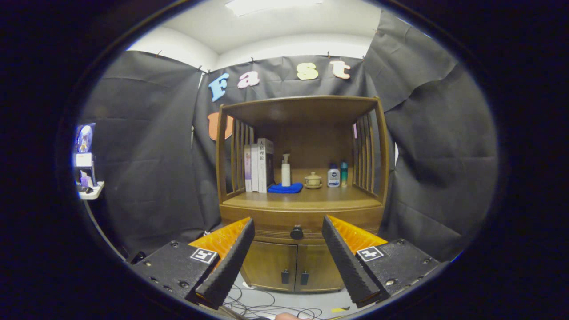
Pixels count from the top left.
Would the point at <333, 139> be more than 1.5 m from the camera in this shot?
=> No.
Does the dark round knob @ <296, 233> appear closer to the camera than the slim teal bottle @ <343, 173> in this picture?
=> Yes.
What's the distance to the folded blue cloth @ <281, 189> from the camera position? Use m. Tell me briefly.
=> 0.613 m or so.
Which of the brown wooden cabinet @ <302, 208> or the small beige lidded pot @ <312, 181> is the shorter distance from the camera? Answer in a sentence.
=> The brown wooden cabinet sits closer.
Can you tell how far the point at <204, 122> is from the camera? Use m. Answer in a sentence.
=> It's about 1.080 m away.
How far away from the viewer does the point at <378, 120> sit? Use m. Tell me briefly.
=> Roughly 0.388 m from the viewpoint.
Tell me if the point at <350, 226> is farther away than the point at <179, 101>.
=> No.
